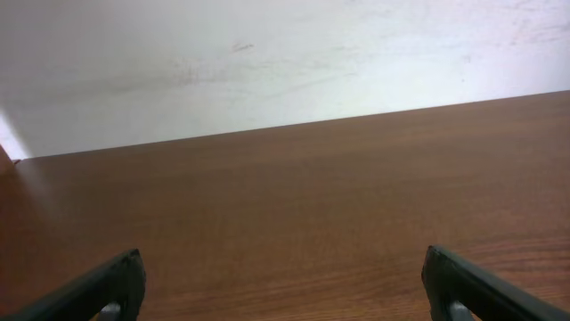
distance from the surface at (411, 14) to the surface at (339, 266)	48.3 centimeters
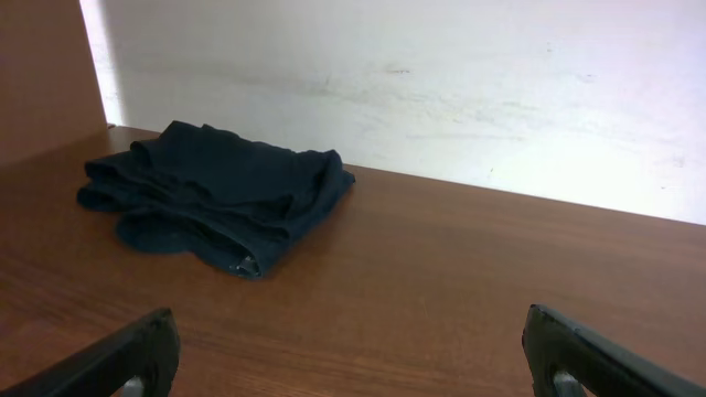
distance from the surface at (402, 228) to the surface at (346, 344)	20.4 centimeters
